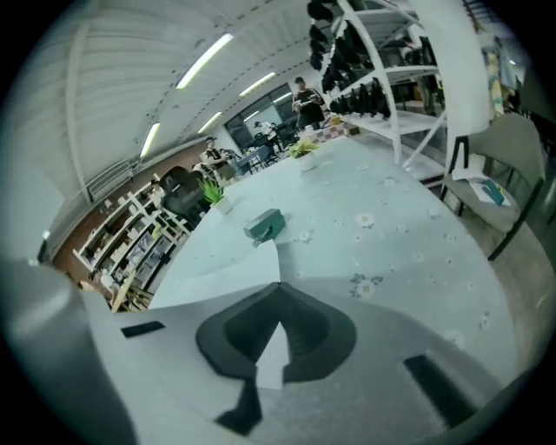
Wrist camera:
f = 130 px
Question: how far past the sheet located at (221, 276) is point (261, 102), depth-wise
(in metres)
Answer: About 4.14 m.

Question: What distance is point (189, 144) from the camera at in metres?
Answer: About 4.35 m.

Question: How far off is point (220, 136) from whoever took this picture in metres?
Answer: About 5.04 m.

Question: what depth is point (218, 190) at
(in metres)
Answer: About 0.38 m.

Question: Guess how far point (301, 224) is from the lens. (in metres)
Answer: About 0.19 m.

